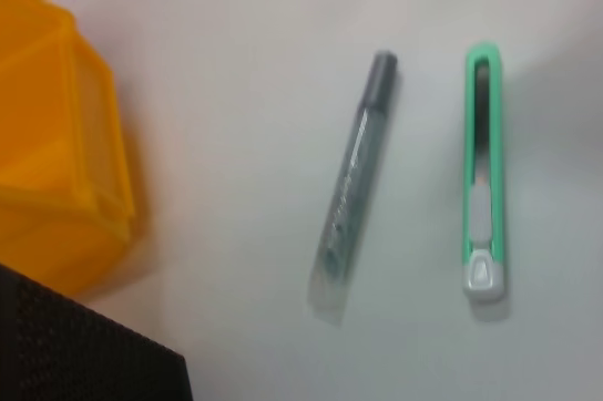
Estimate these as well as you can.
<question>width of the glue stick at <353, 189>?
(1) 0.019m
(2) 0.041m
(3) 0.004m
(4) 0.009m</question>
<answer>1</answer>
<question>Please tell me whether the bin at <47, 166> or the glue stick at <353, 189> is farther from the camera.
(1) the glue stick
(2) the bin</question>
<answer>2</answer>
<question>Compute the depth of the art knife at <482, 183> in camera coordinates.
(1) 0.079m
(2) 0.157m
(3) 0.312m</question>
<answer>3</answer>
